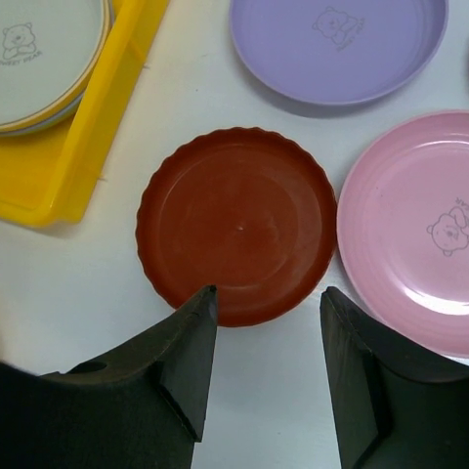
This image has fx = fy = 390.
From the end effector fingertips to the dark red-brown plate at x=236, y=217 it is 0.196 metres.
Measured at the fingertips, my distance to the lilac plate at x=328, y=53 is 0.301 metres.
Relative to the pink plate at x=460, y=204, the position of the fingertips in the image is lower.
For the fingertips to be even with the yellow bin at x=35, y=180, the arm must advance 0.203 metres.
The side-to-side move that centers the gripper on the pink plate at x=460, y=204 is 0.162 metres right.
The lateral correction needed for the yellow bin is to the left.
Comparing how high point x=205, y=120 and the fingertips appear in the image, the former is higher.
